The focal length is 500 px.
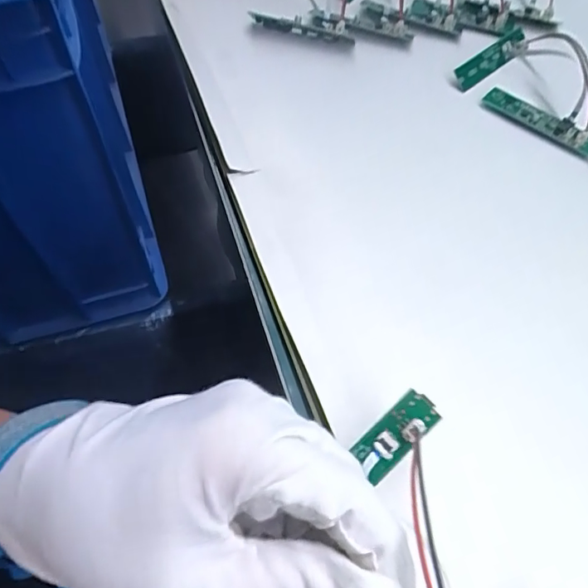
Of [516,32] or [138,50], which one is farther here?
[138,50]

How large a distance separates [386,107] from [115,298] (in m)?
0.283

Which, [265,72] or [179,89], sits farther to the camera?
[179,89]

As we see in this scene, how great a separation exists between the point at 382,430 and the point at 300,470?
8.1 cm

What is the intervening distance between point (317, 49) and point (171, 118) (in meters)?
0.456

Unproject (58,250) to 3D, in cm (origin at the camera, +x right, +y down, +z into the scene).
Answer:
(-16.8, -3.1, 35.9)

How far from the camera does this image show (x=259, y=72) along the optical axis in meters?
0.410

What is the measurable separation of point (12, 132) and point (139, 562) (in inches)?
9.48

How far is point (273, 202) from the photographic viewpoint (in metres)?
0.485

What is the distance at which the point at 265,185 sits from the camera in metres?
0.467

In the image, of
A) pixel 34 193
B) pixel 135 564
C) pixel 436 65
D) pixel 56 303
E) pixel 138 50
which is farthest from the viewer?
pixel 138 50

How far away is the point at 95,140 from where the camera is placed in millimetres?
299

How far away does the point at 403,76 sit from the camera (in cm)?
38.9

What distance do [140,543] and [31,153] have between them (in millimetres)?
243

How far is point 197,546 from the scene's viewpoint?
0.134m

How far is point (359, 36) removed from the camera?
398 millimetres

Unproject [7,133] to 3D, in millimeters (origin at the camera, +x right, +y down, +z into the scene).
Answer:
(-156, -87, 273)

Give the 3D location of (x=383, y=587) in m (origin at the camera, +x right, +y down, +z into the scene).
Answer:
(0.024, 0.079, 0.134)

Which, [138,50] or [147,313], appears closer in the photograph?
[147,313]

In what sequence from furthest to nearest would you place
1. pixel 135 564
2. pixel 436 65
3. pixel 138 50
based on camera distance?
pixel 138 50, pixel 436 65, pixel 135 564

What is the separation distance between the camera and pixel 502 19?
41.1 cm

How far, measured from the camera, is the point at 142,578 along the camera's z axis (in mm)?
129

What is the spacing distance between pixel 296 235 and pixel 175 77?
0.376m
